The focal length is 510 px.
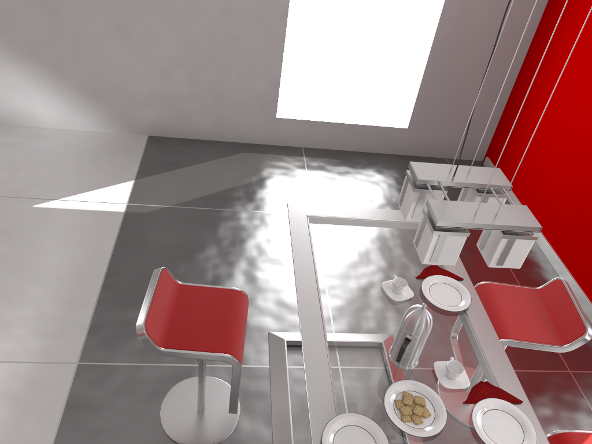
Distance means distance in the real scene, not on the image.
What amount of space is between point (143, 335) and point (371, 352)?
90cm

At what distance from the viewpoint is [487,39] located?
4554 millimetres

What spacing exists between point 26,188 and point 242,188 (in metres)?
1.70

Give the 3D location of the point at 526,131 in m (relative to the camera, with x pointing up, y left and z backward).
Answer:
(0.81, -2.07, -4.60)

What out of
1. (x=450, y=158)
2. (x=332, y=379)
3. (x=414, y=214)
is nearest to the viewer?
(x=414, y=214)

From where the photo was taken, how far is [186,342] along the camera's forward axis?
2150 mm

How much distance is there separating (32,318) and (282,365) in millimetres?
1515

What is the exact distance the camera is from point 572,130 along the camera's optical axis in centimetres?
398

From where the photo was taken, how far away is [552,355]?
11.0ft

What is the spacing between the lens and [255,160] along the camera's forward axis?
478 centimetres

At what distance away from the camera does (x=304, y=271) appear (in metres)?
2.21

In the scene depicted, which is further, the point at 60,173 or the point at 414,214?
the point at 60,173

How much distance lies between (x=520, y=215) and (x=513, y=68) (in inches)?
152

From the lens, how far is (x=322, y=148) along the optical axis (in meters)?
5.12

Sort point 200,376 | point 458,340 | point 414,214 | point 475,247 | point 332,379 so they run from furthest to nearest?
1. point 475,247
2. point 200,376
3. point 458,340
4. point 332,379
5. point 414,214

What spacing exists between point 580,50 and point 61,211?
4.14m

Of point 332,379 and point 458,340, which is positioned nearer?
point 332,379

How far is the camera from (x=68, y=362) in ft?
9.34

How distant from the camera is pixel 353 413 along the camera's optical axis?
5.56 ft

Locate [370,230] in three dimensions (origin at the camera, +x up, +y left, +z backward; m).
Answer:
(-0.04, -0.36, -2.50)

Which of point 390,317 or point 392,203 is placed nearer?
point 390,317

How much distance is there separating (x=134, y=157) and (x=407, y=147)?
264 cm

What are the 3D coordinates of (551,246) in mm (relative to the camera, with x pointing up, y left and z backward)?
(-199, -2066, -4151)
